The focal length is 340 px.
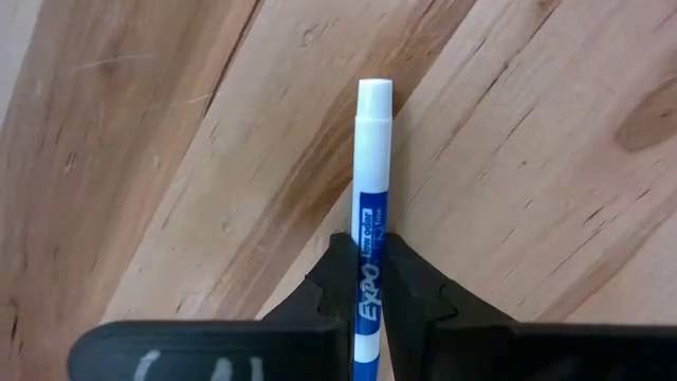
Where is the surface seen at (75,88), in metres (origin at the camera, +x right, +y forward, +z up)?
(-0.060, 0.076, 0.024)

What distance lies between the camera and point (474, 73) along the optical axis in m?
0.080

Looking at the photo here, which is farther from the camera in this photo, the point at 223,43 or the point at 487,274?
the point at 487,274

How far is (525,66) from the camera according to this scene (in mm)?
80

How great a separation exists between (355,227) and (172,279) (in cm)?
5.5

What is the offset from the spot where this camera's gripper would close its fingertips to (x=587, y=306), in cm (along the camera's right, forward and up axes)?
(7.0, 0.1, -1.8)

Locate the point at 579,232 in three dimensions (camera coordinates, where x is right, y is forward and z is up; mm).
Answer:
(70, 99, -11)

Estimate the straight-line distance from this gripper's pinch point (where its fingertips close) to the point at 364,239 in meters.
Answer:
0.022

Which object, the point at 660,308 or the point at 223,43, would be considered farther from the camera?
the point at 660,308

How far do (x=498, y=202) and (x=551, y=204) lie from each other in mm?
18

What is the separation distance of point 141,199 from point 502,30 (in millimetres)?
96

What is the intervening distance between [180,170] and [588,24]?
102 millimetres

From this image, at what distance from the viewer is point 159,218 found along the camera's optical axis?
8.9cm

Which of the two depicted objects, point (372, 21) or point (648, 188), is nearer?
point (372, 21)

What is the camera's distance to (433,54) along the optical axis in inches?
3.06

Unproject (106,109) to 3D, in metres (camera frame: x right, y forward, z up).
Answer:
(-0.054, 0.078, 0.019)

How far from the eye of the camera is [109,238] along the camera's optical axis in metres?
0.091

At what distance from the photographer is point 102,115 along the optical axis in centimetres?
7.9

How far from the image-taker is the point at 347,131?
0.083m

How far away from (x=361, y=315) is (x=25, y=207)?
0.300 ft

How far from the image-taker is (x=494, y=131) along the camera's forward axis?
8.6 cm

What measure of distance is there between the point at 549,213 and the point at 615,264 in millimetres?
35

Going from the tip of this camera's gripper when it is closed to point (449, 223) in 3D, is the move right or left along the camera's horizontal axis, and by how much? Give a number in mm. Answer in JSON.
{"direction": "right", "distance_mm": 18}

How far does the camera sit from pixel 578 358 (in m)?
0.036

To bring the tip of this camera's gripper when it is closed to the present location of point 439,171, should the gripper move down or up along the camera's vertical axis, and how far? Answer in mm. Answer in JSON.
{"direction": "up", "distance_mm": 24}
